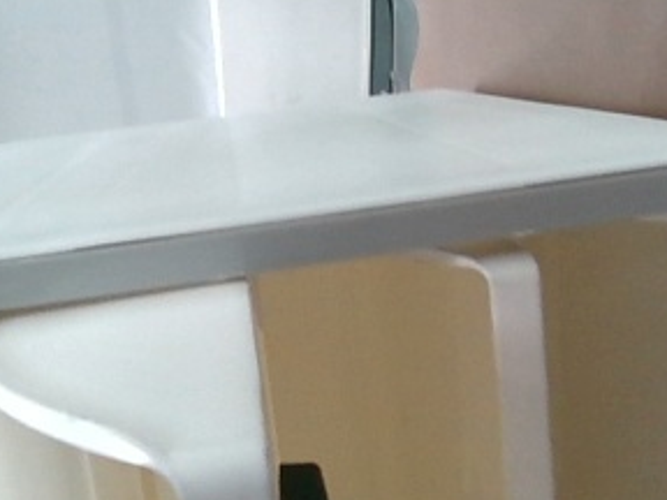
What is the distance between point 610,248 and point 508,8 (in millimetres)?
232

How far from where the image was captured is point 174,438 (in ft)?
0.475

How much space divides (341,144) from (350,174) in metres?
0.069

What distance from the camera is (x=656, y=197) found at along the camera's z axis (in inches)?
8.15

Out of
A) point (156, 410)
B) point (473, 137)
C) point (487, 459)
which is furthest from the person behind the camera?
point (473, 137)

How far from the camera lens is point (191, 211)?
8.70 inches

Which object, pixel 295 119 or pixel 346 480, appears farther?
pixel 295 119

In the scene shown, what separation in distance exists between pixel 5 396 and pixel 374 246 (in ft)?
0.270

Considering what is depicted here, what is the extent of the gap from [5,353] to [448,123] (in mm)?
201

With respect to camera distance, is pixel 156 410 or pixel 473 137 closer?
pixel 156 410

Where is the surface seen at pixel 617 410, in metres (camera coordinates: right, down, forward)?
(0.095, 0.054, 0.304)

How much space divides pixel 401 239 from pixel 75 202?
0.354 ft

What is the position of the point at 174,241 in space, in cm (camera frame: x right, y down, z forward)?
(-3.4, -0.2, 19.4)

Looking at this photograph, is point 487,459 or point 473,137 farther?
point 473,137

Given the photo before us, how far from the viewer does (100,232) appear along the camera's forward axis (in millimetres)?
207

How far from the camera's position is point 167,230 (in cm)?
20.0

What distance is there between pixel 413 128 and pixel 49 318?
0.182 meters

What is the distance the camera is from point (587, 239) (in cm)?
26.2

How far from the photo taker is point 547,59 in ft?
1.380

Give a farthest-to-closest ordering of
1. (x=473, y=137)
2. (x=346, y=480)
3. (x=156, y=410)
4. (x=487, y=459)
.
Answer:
(x=346, y=480), (x=473, y=137), (x=487, y=459), (x=156, y=410)

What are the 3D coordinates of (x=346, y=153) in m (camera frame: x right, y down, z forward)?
(0.004, -0.031, 0.287)

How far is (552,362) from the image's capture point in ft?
0.712

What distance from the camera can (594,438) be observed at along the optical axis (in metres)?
0.322
